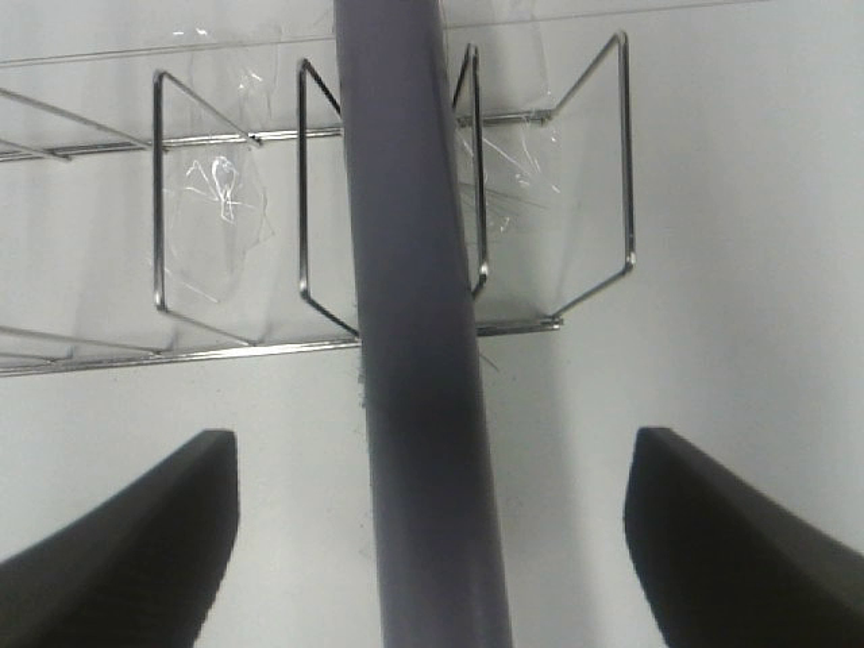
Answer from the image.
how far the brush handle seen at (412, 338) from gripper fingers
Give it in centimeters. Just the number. 4.5
